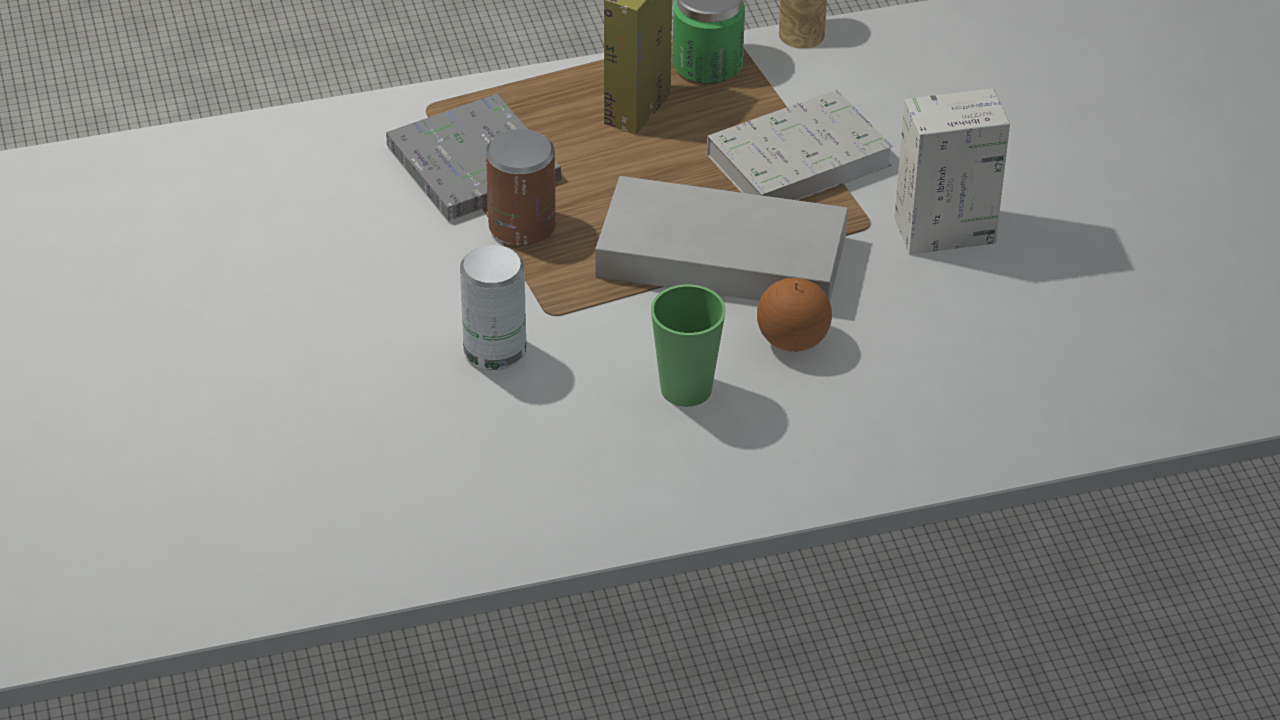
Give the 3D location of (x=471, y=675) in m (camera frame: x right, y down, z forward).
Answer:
(-0.204, 0.382, 3.618)

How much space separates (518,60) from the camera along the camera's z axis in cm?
450.1

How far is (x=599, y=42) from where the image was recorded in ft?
14.88

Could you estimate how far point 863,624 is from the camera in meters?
3.68

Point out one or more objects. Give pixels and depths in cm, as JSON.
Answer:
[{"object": "can", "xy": [521, 187], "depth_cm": 318.8}]

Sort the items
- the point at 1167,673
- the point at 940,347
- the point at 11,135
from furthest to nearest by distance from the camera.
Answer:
the point at 11,135 → the point at 1167,673 → the point at 940,347

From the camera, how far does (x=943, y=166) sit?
124.78 inches

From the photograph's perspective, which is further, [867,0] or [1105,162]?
[867,0]

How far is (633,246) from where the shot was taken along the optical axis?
3188 mm

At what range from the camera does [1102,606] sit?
3708 millimetres

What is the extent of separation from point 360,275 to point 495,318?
0.746ft

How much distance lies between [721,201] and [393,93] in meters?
0.45

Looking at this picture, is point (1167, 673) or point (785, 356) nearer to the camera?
point (785, 356)

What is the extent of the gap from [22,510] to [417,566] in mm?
402

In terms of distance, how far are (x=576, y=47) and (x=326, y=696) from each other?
4.304ft

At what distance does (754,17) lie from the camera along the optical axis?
458.4 cm

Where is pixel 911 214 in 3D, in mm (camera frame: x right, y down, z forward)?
(292, -157, 3214)

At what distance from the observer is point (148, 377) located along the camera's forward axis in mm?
3099
